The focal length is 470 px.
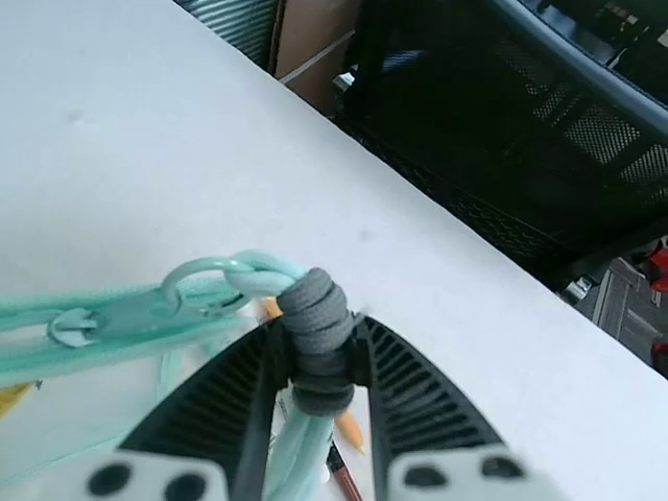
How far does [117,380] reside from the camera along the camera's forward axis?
0.31 m

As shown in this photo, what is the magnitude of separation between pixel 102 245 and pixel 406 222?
10.89 inches

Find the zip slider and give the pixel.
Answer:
[116, 316]

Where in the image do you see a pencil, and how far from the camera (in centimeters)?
(350, 428), 34.8 centimeters

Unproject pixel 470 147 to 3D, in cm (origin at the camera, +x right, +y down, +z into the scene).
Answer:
(15.7, -12.9, 59.1)

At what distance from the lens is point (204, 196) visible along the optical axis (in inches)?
16.24

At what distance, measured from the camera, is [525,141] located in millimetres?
542

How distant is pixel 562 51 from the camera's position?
16.63 inches

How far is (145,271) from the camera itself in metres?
0.36

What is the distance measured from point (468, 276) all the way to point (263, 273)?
373 millimetres

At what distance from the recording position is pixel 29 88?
16.06 inches

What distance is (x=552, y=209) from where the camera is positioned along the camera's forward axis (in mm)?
595

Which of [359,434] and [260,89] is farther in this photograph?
[260,89]

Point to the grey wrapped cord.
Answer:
(315, 314)

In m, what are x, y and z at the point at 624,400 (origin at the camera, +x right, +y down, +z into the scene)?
(0.272, 0.145, 0.458)

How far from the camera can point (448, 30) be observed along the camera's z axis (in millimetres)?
488

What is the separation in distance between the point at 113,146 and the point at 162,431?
1.258 ft

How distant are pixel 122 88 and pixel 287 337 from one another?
1.361 ft

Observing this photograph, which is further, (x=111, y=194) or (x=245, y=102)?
(x=245, y=102)
